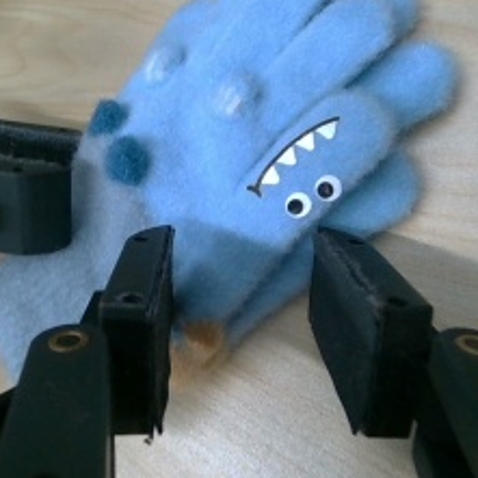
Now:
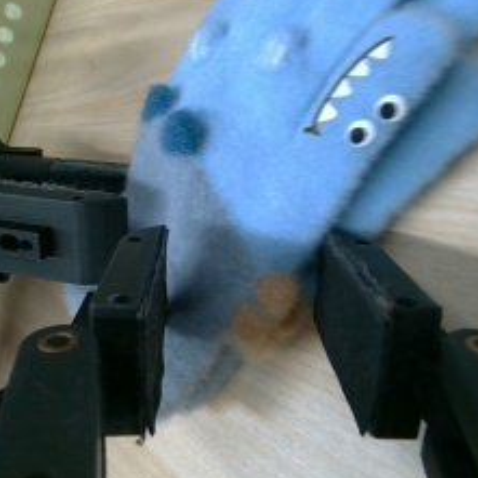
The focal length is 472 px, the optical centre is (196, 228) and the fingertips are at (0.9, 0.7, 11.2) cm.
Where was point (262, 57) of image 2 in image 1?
[218, 101]
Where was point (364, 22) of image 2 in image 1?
[316, 93]
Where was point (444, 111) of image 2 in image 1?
[372, 193]
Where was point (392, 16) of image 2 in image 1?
[342, 95]
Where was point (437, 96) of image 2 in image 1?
[369, 182]
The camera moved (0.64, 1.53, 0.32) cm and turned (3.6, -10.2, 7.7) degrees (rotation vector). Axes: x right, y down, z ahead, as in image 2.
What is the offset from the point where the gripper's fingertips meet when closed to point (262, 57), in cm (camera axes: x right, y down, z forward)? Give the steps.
Match in image 1: (218, 101)
Lens distortion: small
With the camera's turn undone = (218, 101) rotated by (-3.6, 10.2, -7.7) degrees = (287, 122)
Shift in y = 122 - 57 = 65 px
Pixels from centre = 122 - 228 = -106 px
Depth = (focal length × move down - pixels from centre × move ahead) / shift = (472 × 1.53 - (-106) × 0.32) / 65 = (722.16 - (-33.92)) / 65 = 756.08 / 65 = 11.6 cm
Right of the camera = (x - centre x) × depth / focal length = (262 - 196) × 11.6 / 472 = 1.6 cm
Down from the camera = (y - centre y) × depth / focal length = (57 - 228) × 11.6 / 472 = -4.2 cm
Offset = (right, down, depth) - fingertips = (1.6, -4.2, 11.6) - (0.9, 0.7, 11.2) = (0.7, -4.9, 0.4) cm
Would closing now pinch that exact spot? no
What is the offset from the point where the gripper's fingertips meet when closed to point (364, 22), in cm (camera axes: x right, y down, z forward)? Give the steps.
Match in image 1: (316, 93)
Lens distortion: small
With the camera's turn undone = (316, 93) rotated by (-3.6, 10.2, -7.7) degrees = (389, 96)
Shift in y = 96 - 22 = 74 px
Pixels from centre = 96 - 228 = -132 px
Depth = (focal length × move down - pixels from centre × move ahead) / shift = (472 × 1.53 - (-132) × 0.32) / 74 = (722.16 - (-42.24)) / 74 = 764.4 / 74 = 10.3 cm
Right of the camera = (x - centre x) × depth / focal length = (364 - 196) × 10.3 / 472 = 3.7 cm
Down from the camera = (y - centre y) × depth / focal length = (22 - 228) × 10.3 / 472 = -4.5 cm
Offset = (right, down, depth) - fingertips = (3.7, -4.5, 10.3) - (0.9, 0.7, 11.2) = (2.8, -5.2, -0.9) cm
Would closing now pinch that exact spot? no
